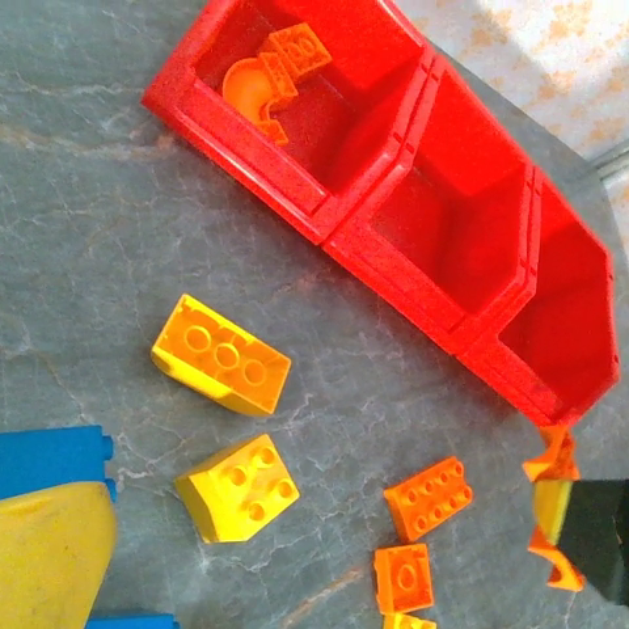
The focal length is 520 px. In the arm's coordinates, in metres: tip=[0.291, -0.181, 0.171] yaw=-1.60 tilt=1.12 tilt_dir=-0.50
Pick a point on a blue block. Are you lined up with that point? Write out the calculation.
Blue block: pixel (8, 464)
Going straight down, the gripper lands at: (91, 546)
Gap right in the picture ~ -0.040 m
Gap up in the picture ~ 0.022 m
Picture right, in the arm's axes = (cos(yaw), sin(yaw)) = (cos(-1.60), sin(-1.60)) = (-0.029, -1.000)
Picture up, in the arm's axes = (-sin(yaw), cos(yaw)) = (1.000, -0.029)
Move = gap right * picture right + gap up * picture up = -0.040 * (-0.029, -1.000) + 0.022 * (1.000, -0.029) = (0.023, 0.039) m
Goal = tip + move = (0.291, -0.181) + (0.023, 0.039) = (0.314, -0.142) m
Distance to move = sqrt(0.023**2 + 0.039**2) = 0.045 m
Lined up (within 0.02 m)? 0.045 >= 0.02, so no
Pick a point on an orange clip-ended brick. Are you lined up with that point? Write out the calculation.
Orange clip-ended brick: pixel (404, 570)
Going straight down, the gripper lands at: (91, 546)
Gap right in the picture ~ 0.162 m
Gap up in the picture ~ -0.006 m
Picture right, in the arm's axes = (cos(yaw), sin(yaw)) = (cos(-1.60), sin(-1.60)) = (-0.029, -1.000)
Picture up, in the arm's axes = (-sin(yaw), cos(yaw)) = (1.000, -0.029)
Move = gap right * picture right + gap up * picture up = 0.162 * (-0.029, -1.000) + (-0.006) * (1.000, -0.029) = (-0.011, -0.162) m
Goal = tip + move = (0.291, -0.181) + (-0.011, -0.162) = (0.280, -0.343) m
Distance to move = sqrt((-0.011)**2 + (-0.162)**2) = 0.162 m
Lined up (within 0.02 m)? 0.162 >= 0.02, so no
